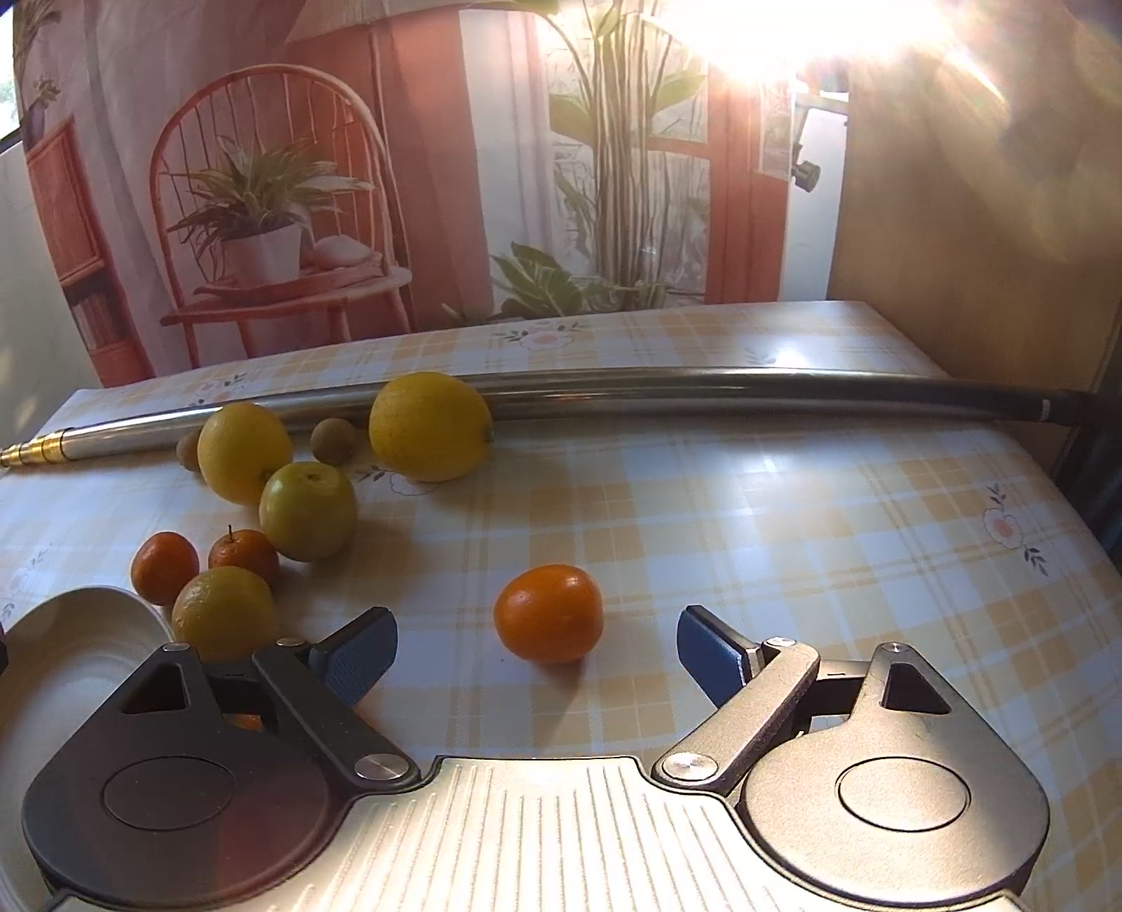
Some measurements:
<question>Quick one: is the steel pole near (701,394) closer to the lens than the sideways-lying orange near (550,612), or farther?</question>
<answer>farther</answer>
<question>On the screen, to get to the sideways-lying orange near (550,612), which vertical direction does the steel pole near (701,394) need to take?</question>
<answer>down</answer>
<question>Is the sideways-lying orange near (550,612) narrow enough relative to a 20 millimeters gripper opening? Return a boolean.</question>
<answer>false</answer>
